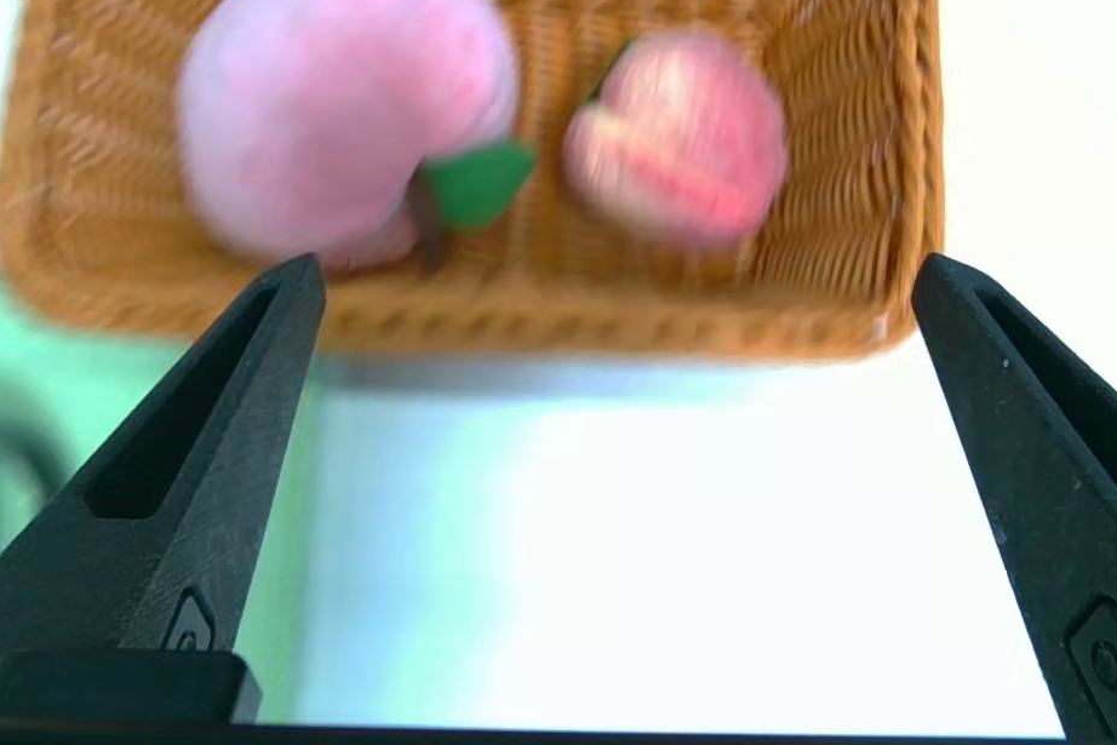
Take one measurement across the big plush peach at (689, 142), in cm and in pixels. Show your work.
Real span ~ 7.1 cm
Endpoints: (601, 90), (775, 193)
Span in pixels = sqrt((775 - 601)**2 + (193 - 90)**2) = 202 px
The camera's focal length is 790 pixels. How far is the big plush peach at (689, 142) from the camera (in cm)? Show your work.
Distance = focal length * real span / span in pixels = 790 * 7.1 / 202 = 27.8 cm
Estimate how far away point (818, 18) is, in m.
0.30
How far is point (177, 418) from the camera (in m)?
0.09
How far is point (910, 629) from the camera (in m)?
0.30
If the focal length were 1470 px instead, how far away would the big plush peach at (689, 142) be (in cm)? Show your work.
Distance = focal length * real span / span in pixels = 1470 * 7.1 / 202 = 51.7 cm
